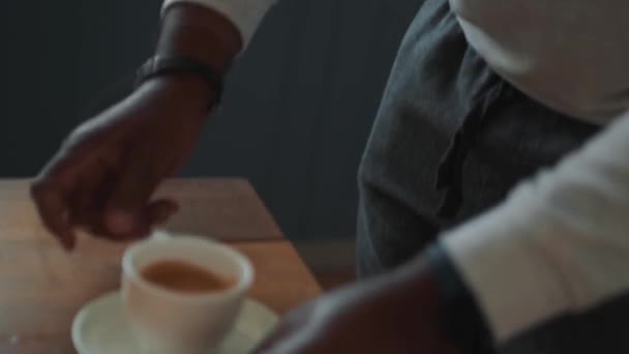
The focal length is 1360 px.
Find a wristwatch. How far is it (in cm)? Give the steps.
Position in the image: (180, 67)
Opposite edges: (142, 64), (221, 79)
Apparent size = √((221 - 142)² + (79 - 64)²) = 80 px
Real size ≈ 6.6 cm
Depth = focal length · real size / apparent size = 1360 · 6.6 / 80 = 112.2 cm
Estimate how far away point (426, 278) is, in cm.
81.2
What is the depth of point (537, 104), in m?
1.07
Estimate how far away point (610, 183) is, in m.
0.79
